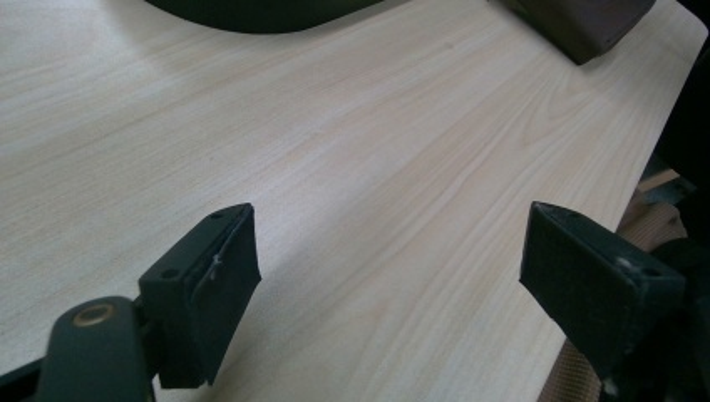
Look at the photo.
farther one between point (82, 203) and point (576, 325) - Point (82, 203).
farther one between point (360, 216) and point (675, 233) - Point (675, 233).
farther one between point (384, 320) and point (648, 312) - Point (384, 320).
viewer distance to point (337, 156) - 170 mm.
range point (576, 325) to point (648, 312) - 17 mm.
direct distance point (82, 203)–point (675, 233) - 415 mm.
real distance point (384, 320) to point (360, 216) - 44 mm.
